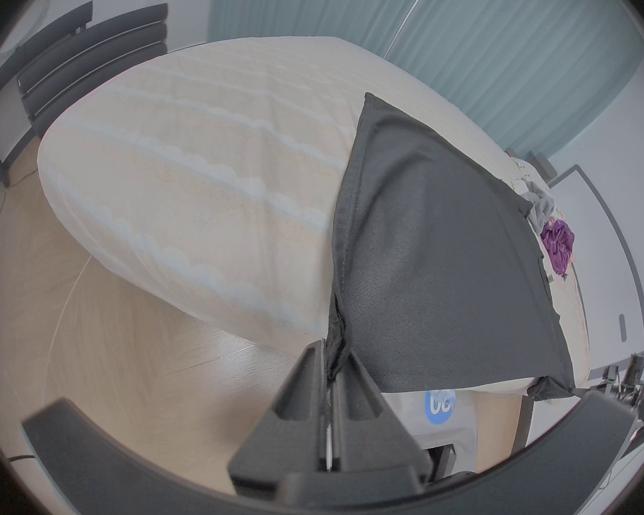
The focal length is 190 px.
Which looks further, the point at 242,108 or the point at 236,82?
the point at 236,82

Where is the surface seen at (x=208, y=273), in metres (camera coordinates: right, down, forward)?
(-0.076, 0.012, 0.119)

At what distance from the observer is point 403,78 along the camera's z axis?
0.622 meters

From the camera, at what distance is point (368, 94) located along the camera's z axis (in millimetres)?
295

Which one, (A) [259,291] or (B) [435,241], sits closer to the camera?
(A) [259,291]

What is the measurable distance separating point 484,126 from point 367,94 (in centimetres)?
165.6

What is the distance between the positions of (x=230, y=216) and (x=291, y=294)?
2.76 inches

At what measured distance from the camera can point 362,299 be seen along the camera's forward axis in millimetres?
132

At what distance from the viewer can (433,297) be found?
152 millimetres

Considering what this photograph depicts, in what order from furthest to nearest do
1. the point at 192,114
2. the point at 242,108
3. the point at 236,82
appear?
the point at 236,82
the point at 242,108
the point at 192,114

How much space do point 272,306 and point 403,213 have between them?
14.0cm

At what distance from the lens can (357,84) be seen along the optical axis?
0.332m

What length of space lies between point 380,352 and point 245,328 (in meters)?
0.103

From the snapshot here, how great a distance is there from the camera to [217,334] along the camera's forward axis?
0.446m

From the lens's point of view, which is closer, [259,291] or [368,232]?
[259,291]

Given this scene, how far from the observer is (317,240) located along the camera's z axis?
0.476ft

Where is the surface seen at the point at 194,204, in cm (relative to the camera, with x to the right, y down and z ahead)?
(-9.4, -3.8, 12.3)

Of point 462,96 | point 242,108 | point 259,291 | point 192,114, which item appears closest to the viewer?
point 259,291

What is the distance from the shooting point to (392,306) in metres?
0.138

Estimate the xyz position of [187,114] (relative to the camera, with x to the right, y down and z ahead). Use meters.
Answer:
(-0.145, -0.150, 0.147)

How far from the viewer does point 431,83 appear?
976mm

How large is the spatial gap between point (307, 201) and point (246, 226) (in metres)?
0.054

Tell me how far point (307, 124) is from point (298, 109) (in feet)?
0.118
